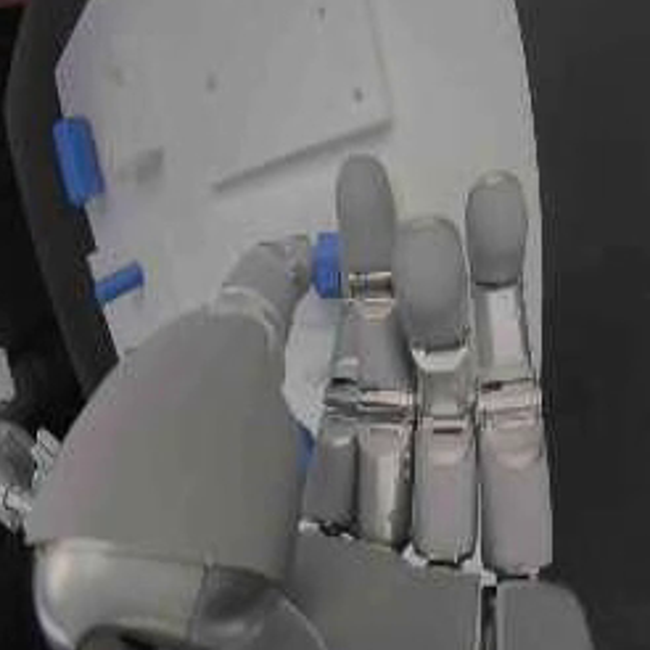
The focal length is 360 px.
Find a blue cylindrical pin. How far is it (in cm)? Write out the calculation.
Pixel: (75, 146)
Endpoints: (70, 120), (86, 201)
Apparent span = sqrt((86 - 70)**2 + (201 - 120)**2) = 83 px
Physical span ~ 6.1 cm
Depth = focal length * physical span / apparent span = 360 * 6.1 / 83 = 26.5 cm
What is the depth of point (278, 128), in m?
0.15
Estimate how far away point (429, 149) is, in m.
0.12
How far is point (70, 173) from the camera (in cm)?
26.4
